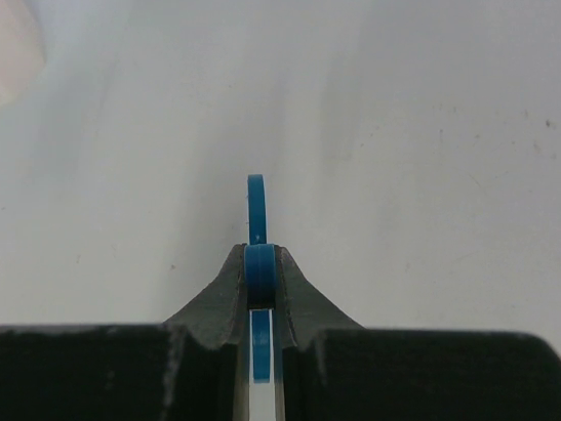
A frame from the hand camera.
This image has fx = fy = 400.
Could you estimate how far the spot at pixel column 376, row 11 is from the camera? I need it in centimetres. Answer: 48.2 cm
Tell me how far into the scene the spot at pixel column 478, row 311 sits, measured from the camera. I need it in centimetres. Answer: 36.4 cm
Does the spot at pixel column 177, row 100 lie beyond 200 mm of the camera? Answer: yes
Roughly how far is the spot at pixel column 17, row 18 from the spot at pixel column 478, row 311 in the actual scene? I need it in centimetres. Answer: 58.0 cm
